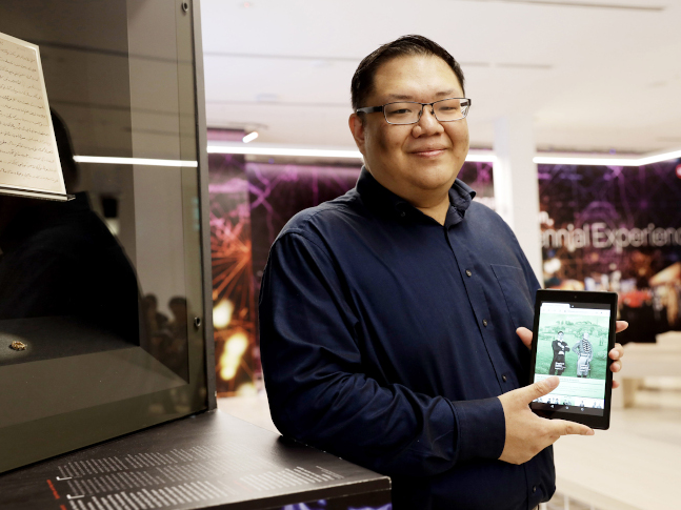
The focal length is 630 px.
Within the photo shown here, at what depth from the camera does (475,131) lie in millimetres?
7610

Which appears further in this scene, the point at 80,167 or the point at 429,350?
the point at 429,350

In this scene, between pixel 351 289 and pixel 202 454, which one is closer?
pixel 202 454

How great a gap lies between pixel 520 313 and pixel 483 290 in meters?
0.11

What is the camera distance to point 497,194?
22.0 ft

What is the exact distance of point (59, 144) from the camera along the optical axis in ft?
2.46

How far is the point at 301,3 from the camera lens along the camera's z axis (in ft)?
12.8

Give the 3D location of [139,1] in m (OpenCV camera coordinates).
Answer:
(-0.28, -0.35, 0.88)

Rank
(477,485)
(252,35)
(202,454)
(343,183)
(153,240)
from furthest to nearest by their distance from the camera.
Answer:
(343,183)
(252,35)
(477,485)
(153,240)
(202,454)

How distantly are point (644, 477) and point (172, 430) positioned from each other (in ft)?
8.58

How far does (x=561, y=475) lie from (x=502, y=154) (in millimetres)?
4491

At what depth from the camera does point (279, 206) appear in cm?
790

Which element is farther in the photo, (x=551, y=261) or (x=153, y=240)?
(x=551, y=261)

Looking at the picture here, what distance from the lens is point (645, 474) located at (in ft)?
9.17

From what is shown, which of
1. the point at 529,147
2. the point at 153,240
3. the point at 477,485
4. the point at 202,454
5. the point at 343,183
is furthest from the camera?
the point at 343,183

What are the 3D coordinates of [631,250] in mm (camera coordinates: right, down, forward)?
(4456, -65, 9532)

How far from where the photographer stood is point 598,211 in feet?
30.8

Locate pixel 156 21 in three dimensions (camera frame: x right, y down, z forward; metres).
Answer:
(-0.26, -0.33, 0.90)

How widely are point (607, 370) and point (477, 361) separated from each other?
25 centimetres

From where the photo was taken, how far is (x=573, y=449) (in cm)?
324

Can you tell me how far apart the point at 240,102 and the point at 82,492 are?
575 cm

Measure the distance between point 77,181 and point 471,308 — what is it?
0.72 m

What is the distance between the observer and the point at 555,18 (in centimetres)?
427
